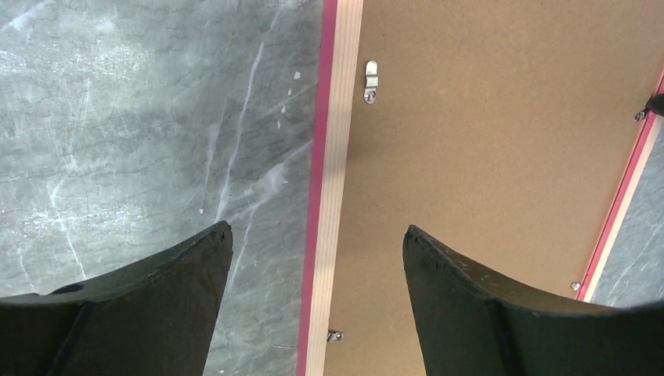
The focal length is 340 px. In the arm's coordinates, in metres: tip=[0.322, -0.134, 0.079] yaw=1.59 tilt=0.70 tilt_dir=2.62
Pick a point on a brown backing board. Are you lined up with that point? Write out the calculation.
Brown backing board: at (494, 135)
Going straight down, the gripper lands at: (277, 187)
Error right in the image ≈ 0.161 m
Error up in the image ≈ 0.027 m
Image right, in the arm's axes = (cos(yaw), sin(yaw)) = (cos(1.59), sin(1.59)) = (-0.019, 1.000)
Image up, in the arm's axes = (-sin(yaw), cos(yaw)) = (-1.000, -0.019)
Move = error right × image right + error up × image up = 0.161 × (-0.019, 1.000) + 0.027 × (-1.000, -0.019) = (-0.030, 0.160) m
Target = tip + move = (0.322, -0.134) + (-0.030, 0.160) = (0.292, 0.026) m
Length of the move = √((-0.030)² + 0.160²) = 0.163 m
Lined up (within 0.02 m)? 0.163 ≥ 0.02, so no
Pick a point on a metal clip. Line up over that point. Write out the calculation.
Metal clip: at (372, 66)
Going straight down, the gripper lands at: (277, 187)
Error right in the image ≈ 0.055 m
Error up in the image ≈ 0.071 m
Image right, in the arm's axes = (cos(yaw), sin(yaw)) = (cos(1.59), sin(1.59)) = (-0.019, 1.000)
Image up, in the arm's axes = (-sin(yaw), cos(yaw)) = (-1.000, -0.019)
Move = error right × image right + error up × image up = 0.055 × (-0.019, 1.000) + 0.071 × (-1.000, -0.019) = (-0.072, 0.054) m
Target = tip + move = (0.322, -0.134) + (-0.072, 0.054) = (0.250, -0.080) m
Length of the move = √((-0.072)² + 0.054²) = 0.090 m
Lined up before the move (within 0.02 m)? 0.090 ≥ 0.02, so no
